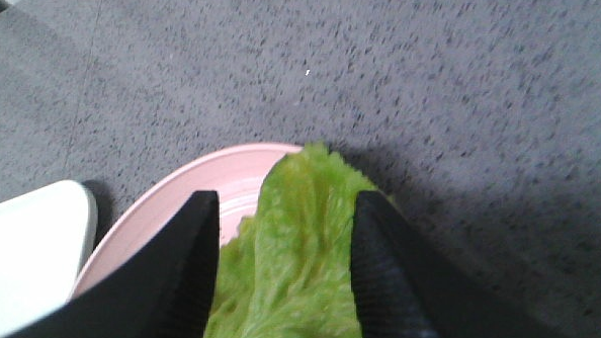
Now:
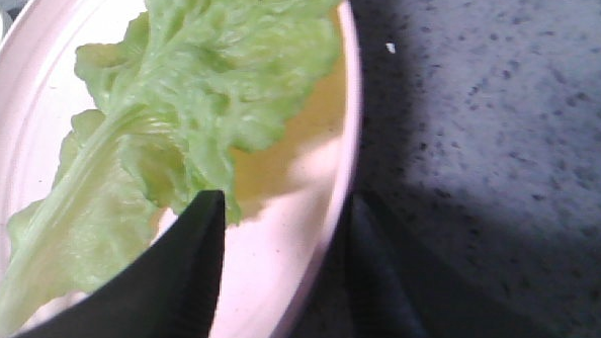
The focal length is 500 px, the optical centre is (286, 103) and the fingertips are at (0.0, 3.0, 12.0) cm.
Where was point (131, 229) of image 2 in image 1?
out of view
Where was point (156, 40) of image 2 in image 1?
[262, 302]
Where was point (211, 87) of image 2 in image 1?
out of view
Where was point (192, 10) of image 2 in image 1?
[297, 280]
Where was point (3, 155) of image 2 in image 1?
out of view
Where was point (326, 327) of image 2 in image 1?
out of view
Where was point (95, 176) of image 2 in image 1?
out of view
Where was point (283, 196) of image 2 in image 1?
out of view
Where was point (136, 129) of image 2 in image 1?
out of view
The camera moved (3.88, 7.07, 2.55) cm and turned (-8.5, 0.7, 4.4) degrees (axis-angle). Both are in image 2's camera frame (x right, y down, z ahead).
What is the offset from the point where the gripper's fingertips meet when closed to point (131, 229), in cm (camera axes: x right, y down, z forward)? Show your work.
In image 1: out of view, so can't triangulate
Depth by eye: about 17.2 cm
Right of the camera = (x - centre x) * depth / focal length = (131 - 286) * 17.2 / 500 = -5.3 cm
Down from the camera = (y - centre y) * depth / focal length = (229 - 103) * 17.2 / 500 = 4.3 cm
From the fingertips = (right, down, depth) - fingertips = (-5.3, 4.3, 17.2) - (0.0, 3.0, 12.0) = (-5.3, 1.3, 5.2) cm
Would closing now pinch that exact spot? no
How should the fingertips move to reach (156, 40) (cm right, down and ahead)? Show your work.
In image 1: (262, 302)
Lens distortion: small
Corrected for the turn = (262, 302) rotated by (8.5, -0.7, -4.4) degrees = (269, 222)
Disparity in y = 222 - 40 = 182 px
Pixels from centre = 222 - 103 = 119 px
Depth = (focal length * move down - pixels from centre * move ahead) / disparity = (500 * 7.07 - 119 * 2.55) / 182 = (3535 - 303.45) / 182 = 3231.55 / 182 = 17.8 cm
Right of the camera = (x - centre x) * depth / focal length = (156 - 286) * 17.8 / 500 = -4.6 cm
Down from the camera = (y - centre y) * depth / focal length = (40 - 103) * 17.8 / 500 = -2.2 cm
From the fingertips = (right, down, depth) - fingertips = (-4.6, -2.2, 17.8) - (0.0, 3.0, 12.0) = (-4.6, -5.2, 5.8) cm
Would closing now pinch that exact spot? no
